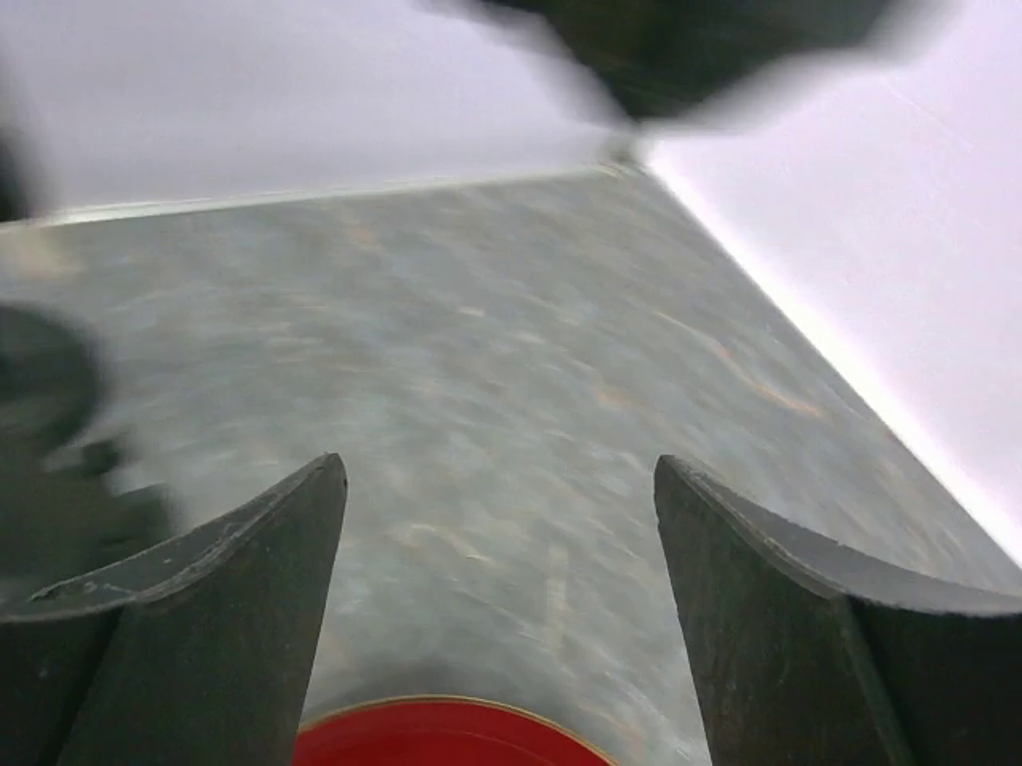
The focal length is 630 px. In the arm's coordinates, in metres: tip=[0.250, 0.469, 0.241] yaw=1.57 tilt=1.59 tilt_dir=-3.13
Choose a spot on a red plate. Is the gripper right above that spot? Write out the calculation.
Red plate: at (412, 730)
Spot straight below the gripper: (500, 471)
Error right in the picture ≈ 0.021 m, ignoring height (the point only appears left of the landing spot because of the viewpoint)
Error up in the picture ≈ -0.011 m
Picture right, in the arm's axes = (cos(yaw), sin(yaw)) = (cos(1.57), sin(1.57)) = (0.001, 1.000)
Picture up, in the arm's axes = (-sin(yaw), cos(yaw)) = (-1.000, 0.001)
Move = error right × picture right + error up × picture up = 0.021 × (0.001, 1.000) + (-0.011) × (-1.000, 0.001) = (0.011, 0.021) m
New position = tip + move = (0.250, 0.469) + (0.011, 0.021) = (0.261, 0.490) m
Distance to move = √(0.011² + 0.021²) = 0.024 m
Lined up (within 0.02 m)? 0.024 ≥ 0.02, so no
